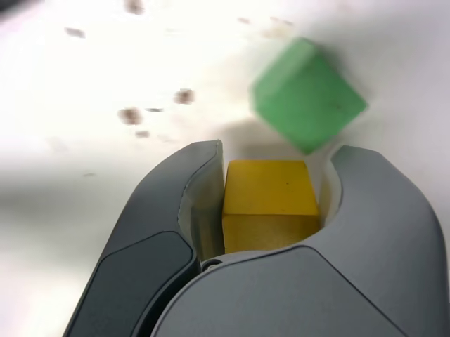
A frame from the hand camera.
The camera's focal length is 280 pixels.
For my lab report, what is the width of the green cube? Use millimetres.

38 millimetres.

